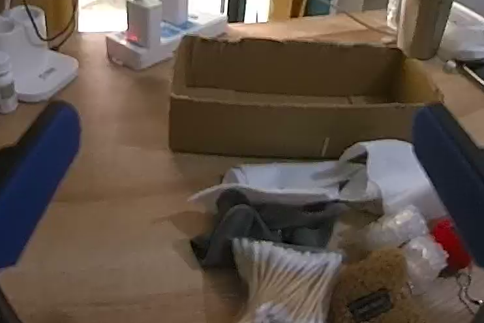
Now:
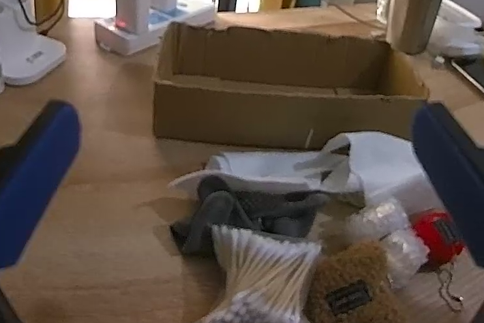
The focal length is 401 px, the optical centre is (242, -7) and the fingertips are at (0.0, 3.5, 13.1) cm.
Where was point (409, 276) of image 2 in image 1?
[429, 282]
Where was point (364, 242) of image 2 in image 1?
[384, 250]
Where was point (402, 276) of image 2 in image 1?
[422, 281]
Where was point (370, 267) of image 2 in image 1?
[391, 274]
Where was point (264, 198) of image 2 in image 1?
[283, 210]
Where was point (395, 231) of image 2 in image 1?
[414, 237]
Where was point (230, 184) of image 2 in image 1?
[249, 197]
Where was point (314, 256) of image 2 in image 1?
[335, 265]
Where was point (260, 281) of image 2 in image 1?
[283, 292]
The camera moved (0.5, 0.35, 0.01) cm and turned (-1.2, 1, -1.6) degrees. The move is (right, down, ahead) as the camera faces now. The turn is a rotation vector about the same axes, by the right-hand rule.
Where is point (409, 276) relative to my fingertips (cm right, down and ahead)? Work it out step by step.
Match in image 1: (429, 282)
Lens distortion: too large to triangulate
Depth ≈ 19.9 cm
Right of the camera ≈ 11.1 cm
Down from the camera ≈ 18.8 cm
From the fingertips = (right, down, depth) - fingertips = (11.1, 18.8, 19.9) - (0.0, 3.5, 13.1) = (11.1, 15.3, 6.8) cm
Is that point where the fingertips would close? no
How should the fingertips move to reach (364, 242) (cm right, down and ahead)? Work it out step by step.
Match in image 1: (384, 250)
Lens distortion: too large to triangulate
Depth ≈ 21.6 cm
Right of the camera ≈ 8.0 cm
Down from the camera ≈ 16.3 cm
From the fingertips = (right, down, depth) - fingertips = (8.0, 16.3, 21.6) - (0.0, 3.5, 13.1) = (8.0, 12.8, 8.5) cm
Is that point where the fingertips would close? no
